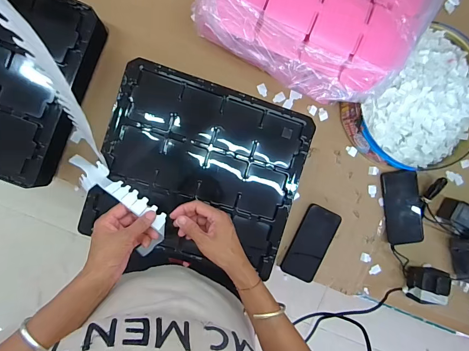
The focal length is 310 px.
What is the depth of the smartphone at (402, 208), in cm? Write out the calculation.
Opposite edges: (399, 170), (407, 243)
Actual size parallel to the image plane ≈ 16.9 cm
Apparent size = √((407 − 399)² + (243 − 170)²) = 73 px
Distance = focal length × actual size / apparent size = 310 × 16.9 / 73 = 71.8 cm
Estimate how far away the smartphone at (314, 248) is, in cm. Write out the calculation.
Opposite edges: (326, 208), (293, 276)
Actual size parallel to the image plane ≈ 17.0 cm
Apparent size = √((326 − 293)² + (276 − 208)²) = 76 px
Distance = focal length × actual size / apparent size = 310 × 17.0 / 76 = 69.3 cm
